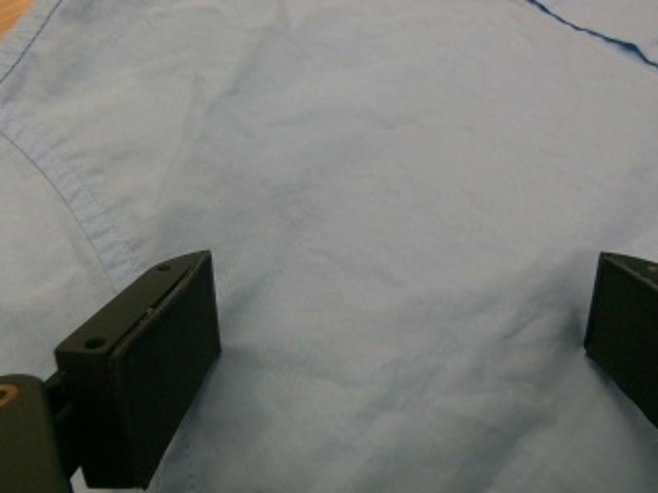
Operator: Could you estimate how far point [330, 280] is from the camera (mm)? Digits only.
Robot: 104
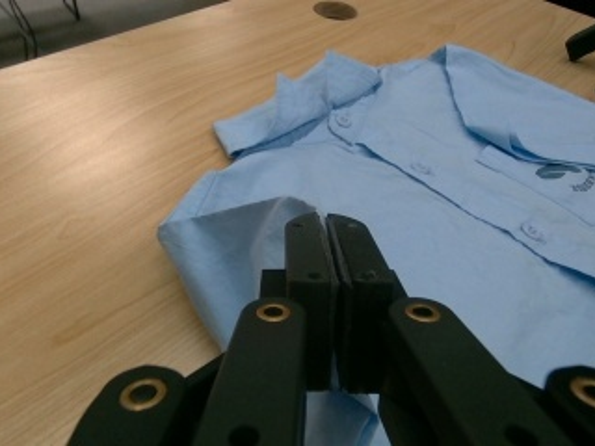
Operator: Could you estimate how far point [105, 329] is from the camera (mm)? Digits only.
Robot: 185
